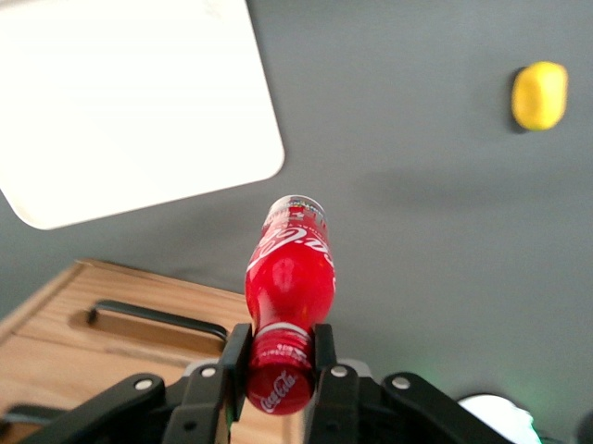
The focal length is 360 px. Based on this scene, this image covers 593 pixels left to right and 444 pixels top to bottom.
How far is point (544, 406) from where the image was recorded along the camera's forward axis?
69.5cm

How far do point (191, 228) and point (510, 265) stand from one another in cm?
49.7

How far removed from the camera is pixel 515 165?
0.495 meters

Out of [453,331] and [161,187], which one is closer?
[161,187]

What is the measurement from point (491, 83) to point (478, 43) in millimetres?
52

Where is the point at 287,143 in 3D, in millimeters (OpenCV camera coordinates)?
(-17, -104, 472)

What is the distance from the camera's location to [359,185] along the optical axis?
498 mm

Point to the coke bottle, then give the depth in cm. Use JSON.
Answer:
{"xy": [290, 277], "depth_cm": 18.1}

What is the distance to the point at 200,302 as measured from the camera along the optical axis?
20.53 inches

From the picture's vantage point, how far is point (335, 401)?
91 mm

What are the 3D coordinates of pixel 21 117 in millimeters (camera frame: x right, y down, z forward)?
(-350, -133, 444)

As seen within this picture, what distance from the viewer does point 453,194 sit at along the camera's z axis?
51.0 cm

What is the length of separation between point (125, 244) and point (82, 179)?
0.354ft

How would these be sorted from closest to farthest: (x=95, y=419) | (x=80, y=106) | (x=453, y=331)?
(x=95, y=419), (x=80, y=106), (x=453, y=331)

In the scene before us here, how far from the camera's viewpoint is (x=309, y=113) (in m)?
0.457

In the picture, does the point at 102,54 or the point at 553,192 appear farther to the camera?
the point at 553,192

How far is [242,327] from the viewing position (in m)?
0.145

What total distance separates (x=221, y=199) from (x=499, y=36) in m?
0.408
